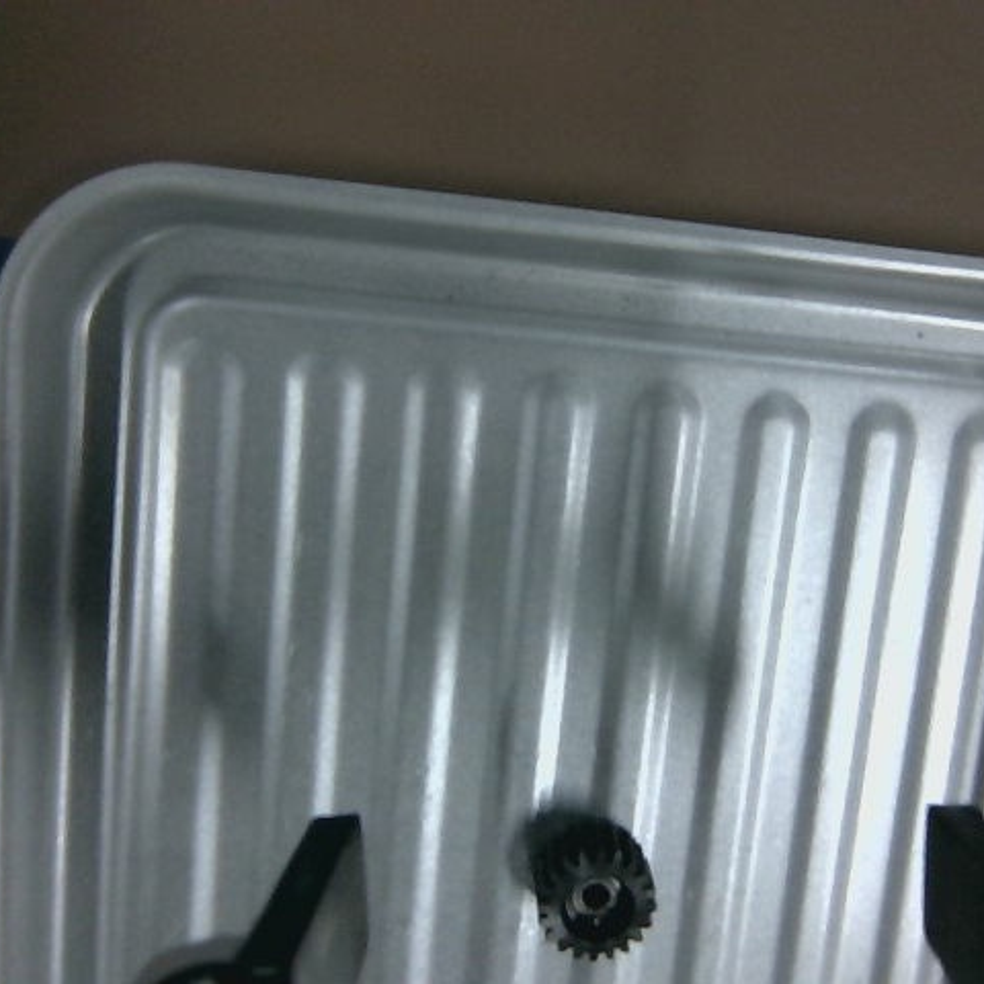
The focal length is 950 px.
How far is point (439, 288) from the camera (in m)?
0.166
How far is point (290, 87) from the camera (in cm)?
16.1
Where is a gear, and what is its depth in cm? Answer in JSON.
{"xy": [593, 880], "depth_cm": 17.3}
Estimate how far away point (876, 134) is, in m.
0.173
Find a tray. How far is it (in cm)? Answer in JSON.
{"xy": [443, 517], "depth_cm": 17.1}
